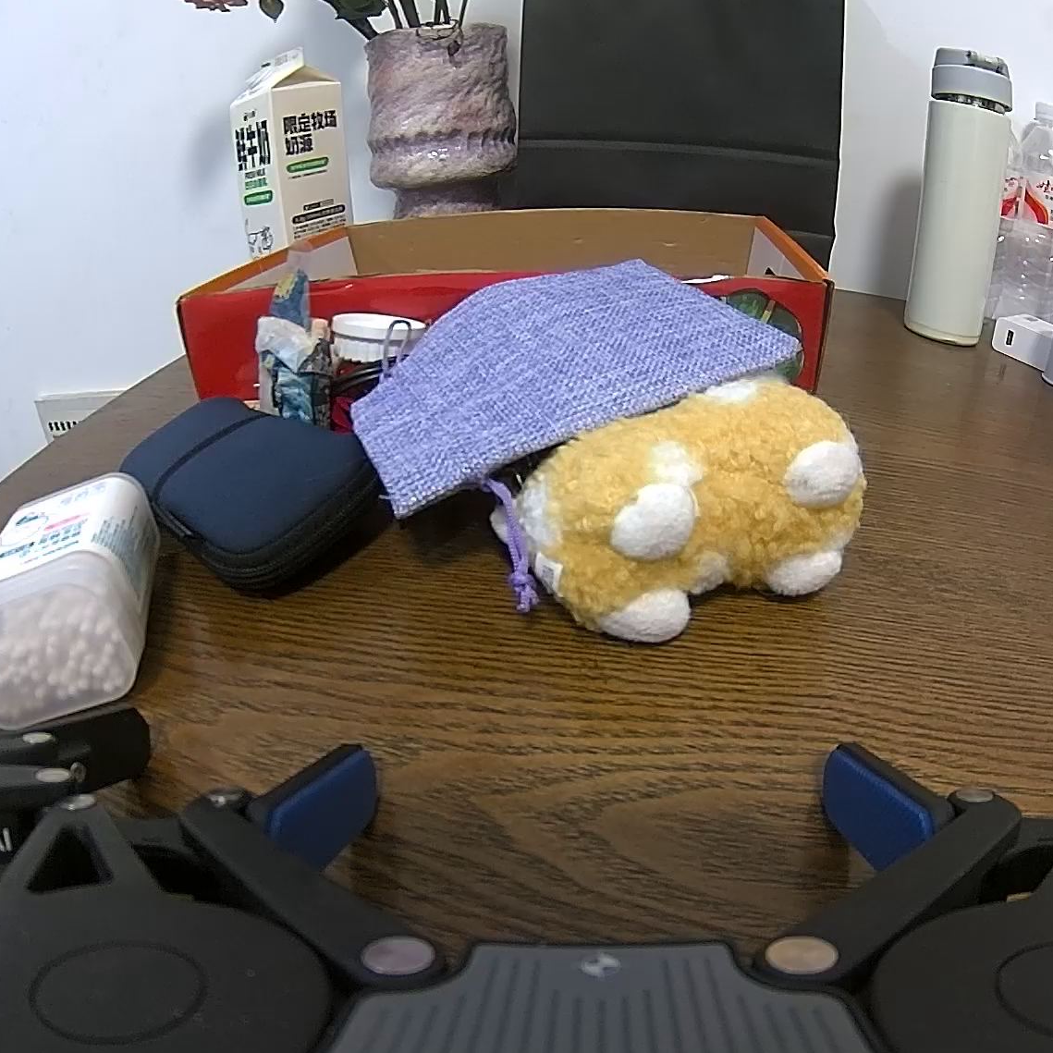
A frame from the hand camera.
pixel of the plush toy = (712, 505)
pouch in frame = yes
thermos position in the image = (960, 192)
